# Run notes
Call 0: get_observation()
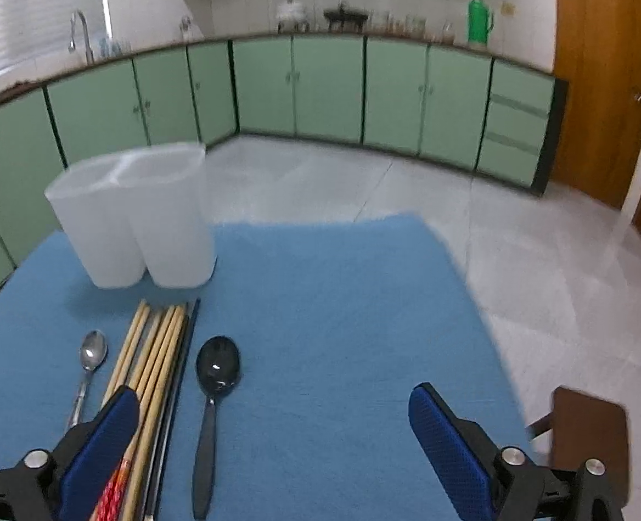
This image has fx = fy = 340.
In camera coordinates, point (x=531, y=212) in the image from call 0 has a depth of 1613 millimeters.
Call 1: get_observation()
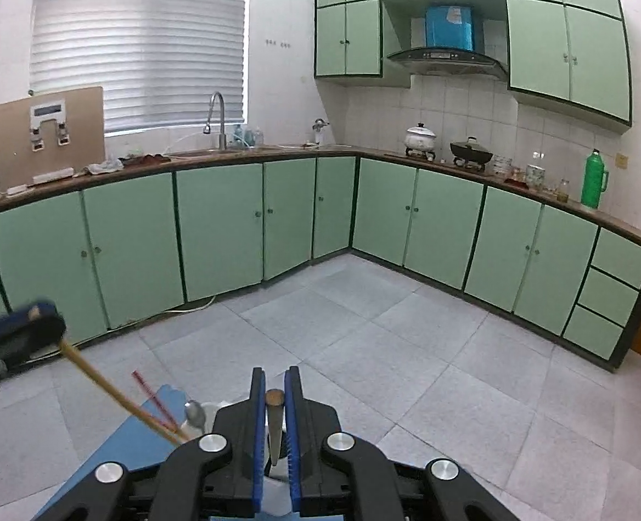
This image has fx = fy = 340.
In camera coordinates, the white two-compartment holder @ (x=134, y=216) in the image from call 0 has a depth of 243 millimeters.
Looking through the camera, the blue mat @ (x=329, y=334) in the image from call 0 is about 274 millimeters away.
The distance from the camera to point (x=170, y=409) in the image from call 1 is 500 millimeters.
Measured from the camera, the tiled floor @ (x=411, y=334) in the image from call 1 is 1667 millimeters away.
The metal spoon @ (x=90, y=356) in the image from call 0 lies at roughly 224 millimeters from the camera.
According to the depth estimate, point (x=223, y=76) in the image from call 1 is 1949 millimeters from the camera.
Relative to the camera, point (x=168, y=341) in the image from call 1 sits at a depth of 1424 millimeters.
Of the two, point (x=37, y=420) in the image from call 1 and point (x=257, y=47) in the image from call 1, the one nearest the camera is point (x=37, y=420) in the image from call 1.
